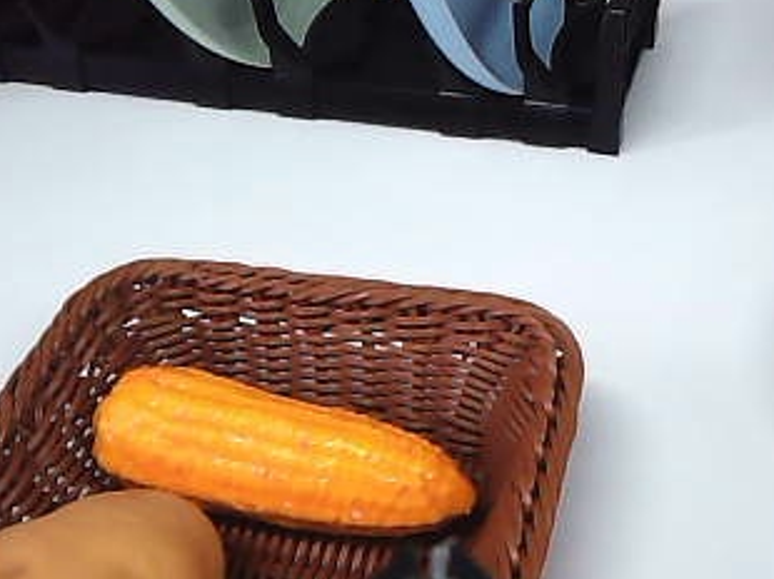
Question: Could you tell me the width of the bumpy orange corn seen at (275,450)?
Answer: 4 centimetres

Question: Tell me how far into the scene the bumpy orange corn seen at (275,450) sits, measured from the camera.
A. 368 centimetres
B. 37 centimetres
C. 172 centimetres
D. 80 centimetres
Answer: B

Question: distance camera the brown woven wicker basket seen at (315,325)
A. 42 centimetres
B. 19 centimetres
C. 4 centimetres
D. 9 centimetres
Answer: A

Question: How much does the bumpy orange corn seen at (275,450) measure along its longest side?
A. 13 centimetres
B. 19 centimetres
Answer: A

